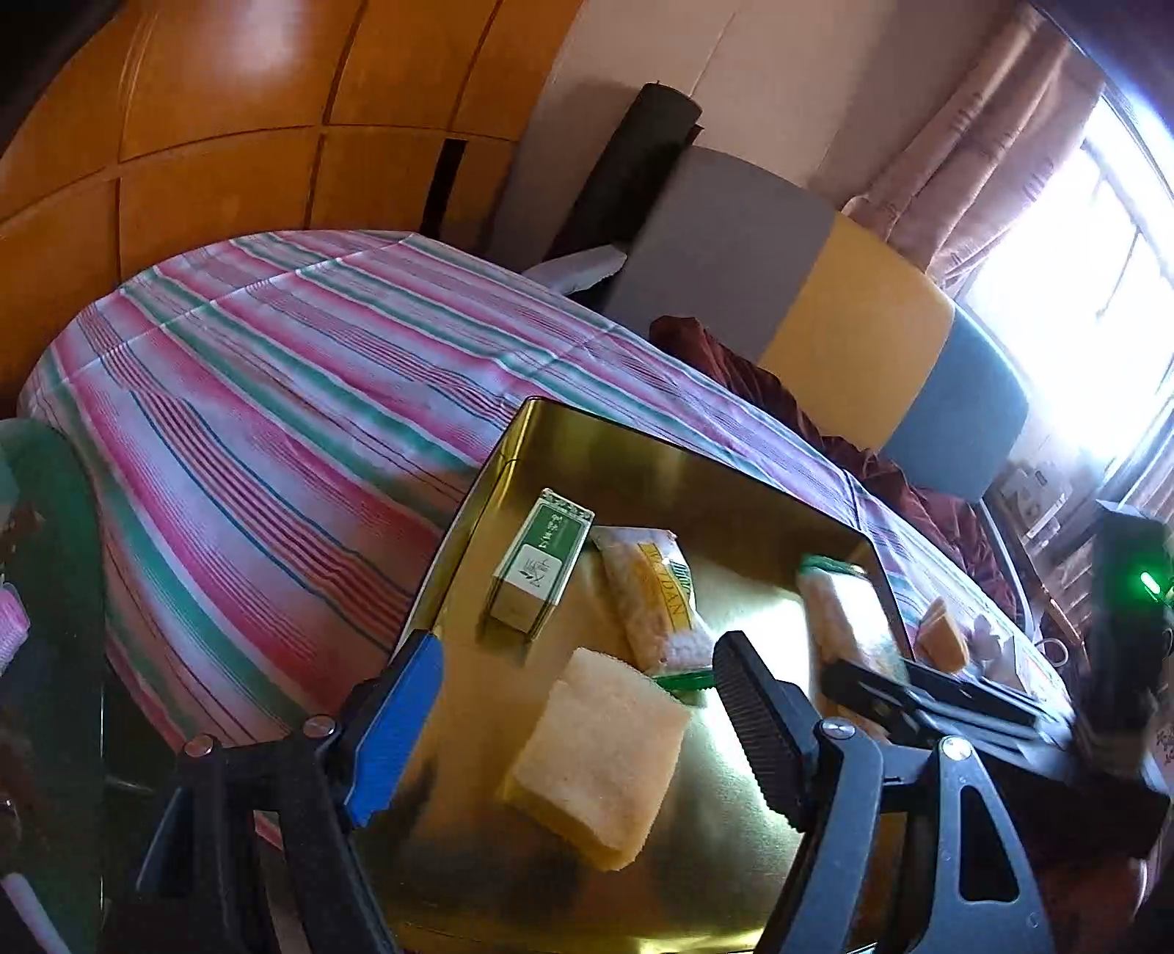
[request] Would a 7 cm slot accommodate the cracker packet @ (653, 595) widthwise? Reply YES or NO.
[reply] YES
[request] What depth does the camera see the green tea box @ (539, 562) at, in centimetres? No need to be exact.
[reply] around 21 cm
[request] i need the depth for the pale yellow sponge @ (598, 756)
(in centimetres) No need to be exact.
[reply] around 14 cm
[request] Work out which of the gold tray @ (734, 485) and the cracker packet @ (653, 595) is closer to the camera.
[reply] the cracker packet
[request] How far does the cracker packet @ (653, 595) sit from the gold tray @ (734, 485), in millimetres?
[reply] around 112 mm
